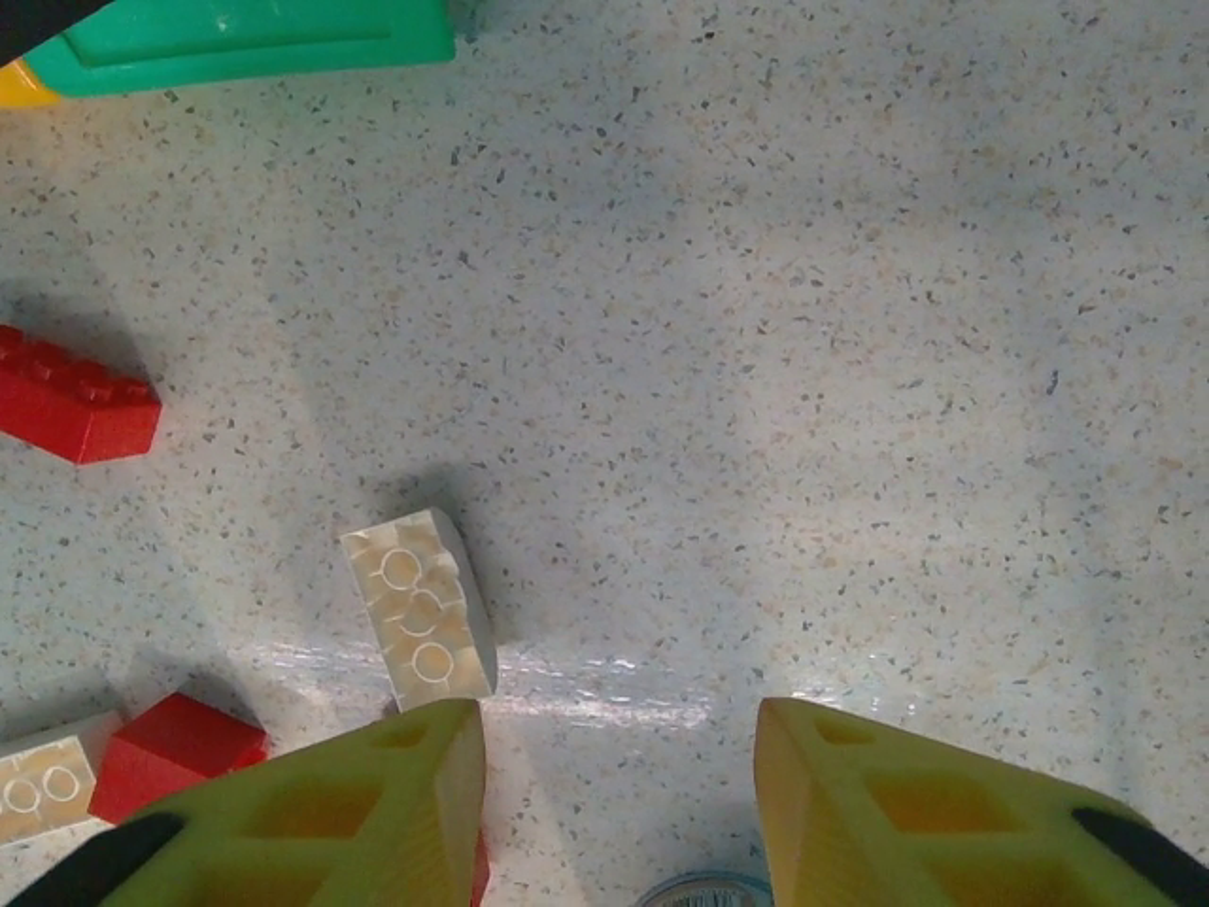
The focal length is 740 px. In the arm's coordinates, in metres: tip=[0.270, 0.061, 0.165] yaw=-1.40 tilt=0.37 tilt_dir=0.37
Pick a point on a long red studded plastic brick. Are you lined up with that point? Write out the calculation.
Long red studded plastic brick: at (65, 405)
Going straight down, the gripper lands at: (651, 518)
Offset right in the image ≈ -0.181 m
Offset up in the image ≈ 0.040 m
Image right, in the arm's axes = (cos(yaw), sin(yaw)) = (cos(-1.40), sin(-1.40)) = (0.170, -0.985)
Image up, in the arm's axes = (-sin(yaw), cos(yaw)) = (0.985, 0.170)
Move = offset right × image right + offset up × image up = -0.181 × (0.170, -0.985) + 0.040 × (0.985, 0.170) = (0.009, 0.185) m
Goal = tip + move = (0.270, 0.061) + (0.009, 0.185) = (0.279, 0.246) m
Distance to move = √(0.009² + 0.185²) = 0.185 m
Lined up (within 0.02 m)? 0.185 ≥ 0.02, so no
